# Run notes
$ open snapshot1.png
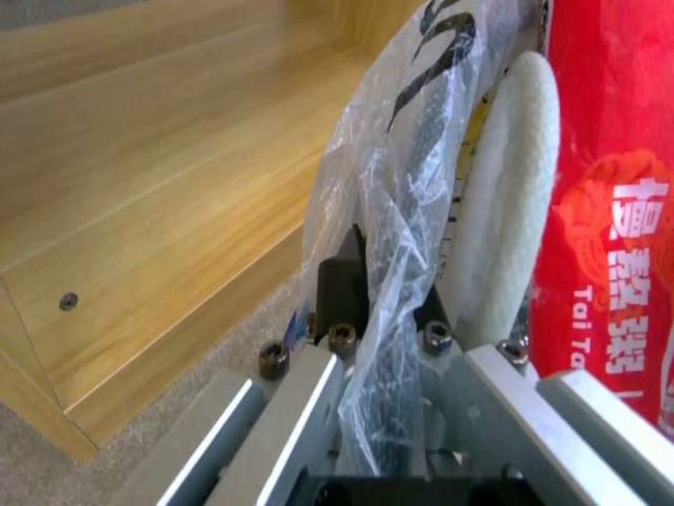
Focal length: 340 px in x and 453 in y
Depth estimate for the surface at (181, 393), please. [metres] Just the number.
0.366
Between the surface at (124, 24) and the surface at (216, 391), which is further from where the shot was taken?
surface at (124, 24)
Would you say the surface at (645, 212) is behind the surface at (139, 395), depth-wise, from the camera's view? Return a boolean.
false
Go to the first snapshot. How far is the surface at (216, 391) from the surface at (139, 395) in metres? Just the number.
0.304
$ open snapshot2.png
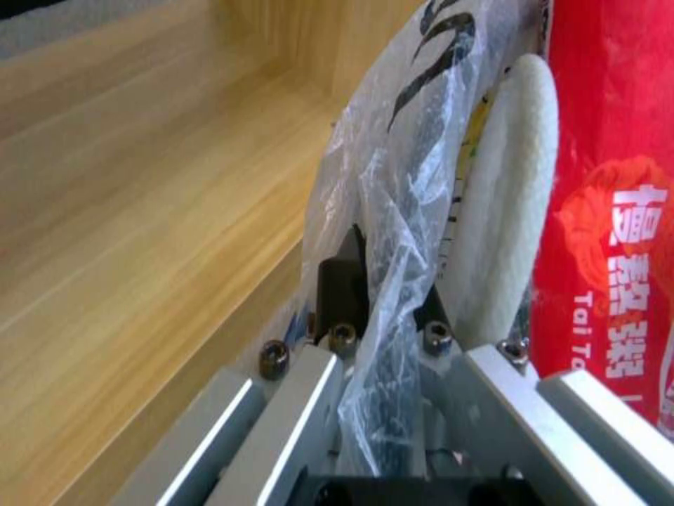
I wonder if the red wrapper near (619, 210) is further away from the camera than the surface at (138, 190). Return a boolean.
false
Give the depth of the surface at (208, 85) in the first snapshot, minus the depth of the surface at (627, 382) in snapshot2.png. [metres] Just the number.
0.357
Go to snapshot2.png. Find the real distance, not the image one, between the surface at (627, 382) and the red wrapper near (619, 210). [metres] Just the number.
0.048
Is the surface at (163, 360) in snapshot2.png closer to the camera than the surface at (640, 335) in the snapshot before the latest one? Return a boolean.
false
